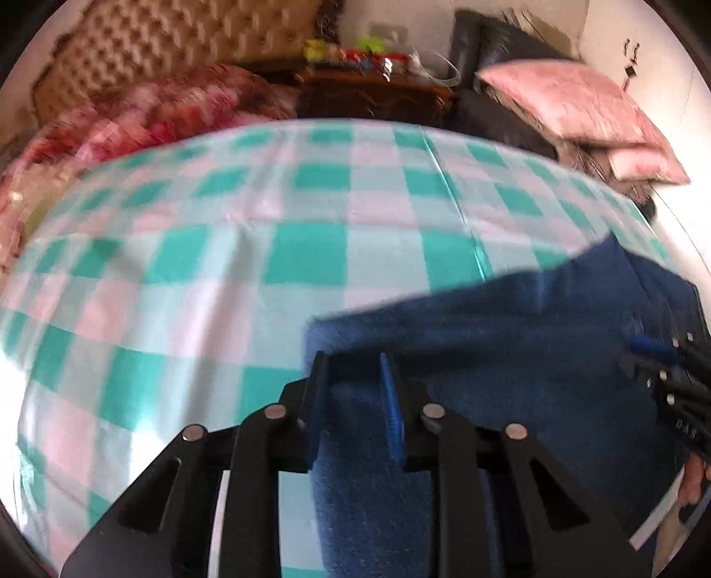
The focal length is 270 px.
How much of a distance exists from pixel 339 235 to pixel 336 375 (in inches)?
4.47

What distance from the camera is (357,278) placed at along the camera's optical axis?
0.183 meters

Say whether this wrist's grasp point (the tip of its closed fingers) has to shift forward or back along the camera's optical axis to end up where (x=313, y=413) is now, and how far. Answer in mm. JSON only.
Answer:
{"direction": "back", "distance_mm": 50}

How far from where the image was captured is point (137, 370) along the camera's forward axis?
13.3cm

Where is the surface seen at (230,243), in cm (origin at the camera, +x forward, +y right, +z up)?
(19.6, -9.7, 3.8)

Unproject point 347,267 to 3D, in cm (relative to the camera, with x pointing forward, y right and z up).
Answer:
(18.7, -0.5, 1.7)

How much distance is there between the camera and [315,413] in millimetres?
82

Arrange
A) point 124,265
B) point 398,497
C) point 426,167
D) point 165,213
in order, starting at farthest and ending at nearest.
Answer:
1. point 426,167
2. point 165,213
3. point 124,265
4. point 398,497

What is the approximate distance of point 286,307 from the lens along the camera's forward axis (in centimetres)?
16.7

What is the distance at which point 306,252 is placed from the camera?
0.637 feet

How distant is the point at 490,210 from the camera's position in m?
0.245

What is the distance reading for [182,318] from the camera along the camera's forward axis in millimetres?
157

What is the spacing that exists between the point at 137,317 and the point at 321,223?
16.2 centimetres

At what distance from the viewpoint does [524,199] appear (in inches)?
10.64

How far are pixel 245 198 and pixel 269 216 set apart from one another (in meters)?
0.043

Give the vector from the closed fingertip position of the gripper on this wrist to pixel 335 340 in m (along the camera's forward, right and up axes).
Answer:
(0.003, -0.010, 0.011)

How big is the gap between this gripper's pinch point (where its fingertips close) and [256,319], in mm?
70

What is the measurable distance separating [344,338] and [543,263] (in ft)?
0.637

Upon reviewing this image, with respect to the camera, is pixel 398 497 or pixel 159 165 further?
pixel 159 165

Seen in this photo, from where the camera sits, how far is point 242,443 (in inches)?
2.41

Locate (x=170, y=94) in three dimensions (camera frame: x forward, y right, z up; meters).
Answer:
(0.548, -0.588, 0.633)

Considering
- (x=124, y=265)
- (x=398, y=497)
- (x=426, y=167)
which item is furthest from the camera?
(x=426, y=167)

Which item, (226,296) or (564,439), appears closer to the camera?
(564,439)

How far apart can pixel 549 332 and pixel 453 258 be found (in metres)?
0.091

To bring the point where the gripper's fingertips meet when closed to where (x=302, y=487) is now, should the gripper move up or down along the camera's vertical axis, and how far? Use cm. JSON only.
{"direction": "down", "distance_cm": 6.0}

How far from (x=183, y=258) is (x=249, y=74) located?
0.995m

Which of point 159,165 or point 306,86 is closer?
point 159,165
